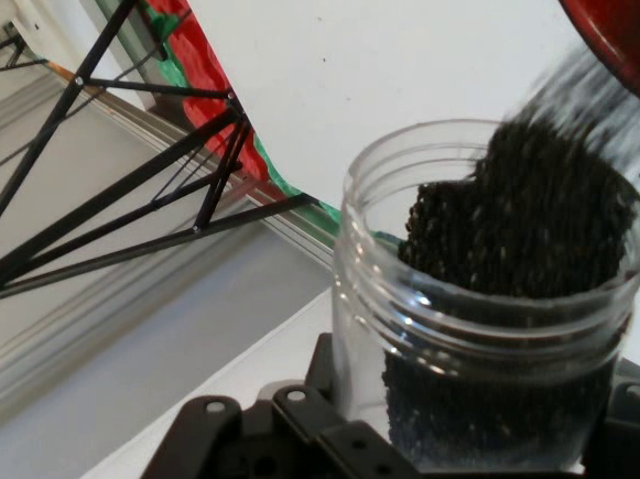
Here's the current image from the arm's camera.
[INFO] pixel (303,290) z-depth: 99.6 centimeters
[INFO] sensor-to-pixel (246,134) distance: 93.9 centimeters
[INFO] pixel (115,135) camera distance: 184.5 centimeters
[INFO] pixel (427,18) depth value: 39.4 centimeters
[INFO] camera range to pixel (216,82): 99.4 centimeters
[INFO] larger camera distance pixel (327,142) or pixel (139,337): Pixel (139,337)
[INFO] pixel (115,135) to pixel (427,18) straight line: 158.9 centimeters
